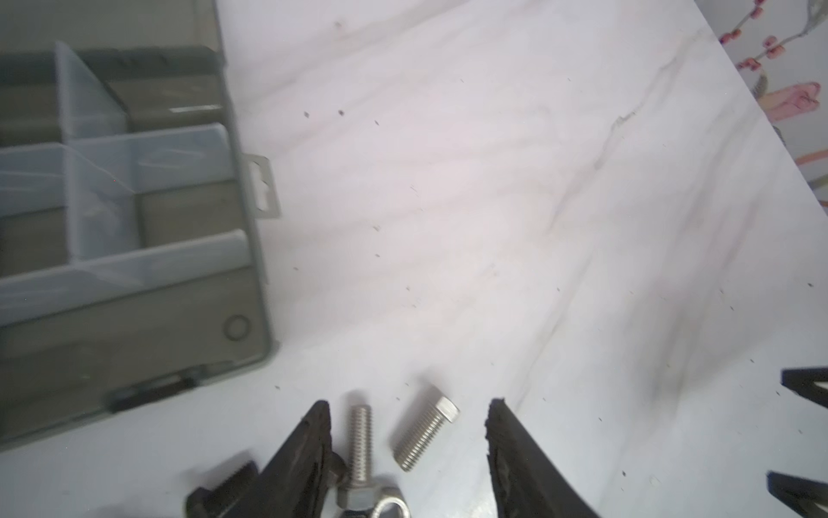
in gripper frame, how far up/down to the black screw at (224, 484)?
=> down: 95 mm
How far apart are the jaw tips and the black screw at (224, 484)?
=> 143 mm
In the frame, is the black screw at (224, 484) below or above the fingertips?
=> below
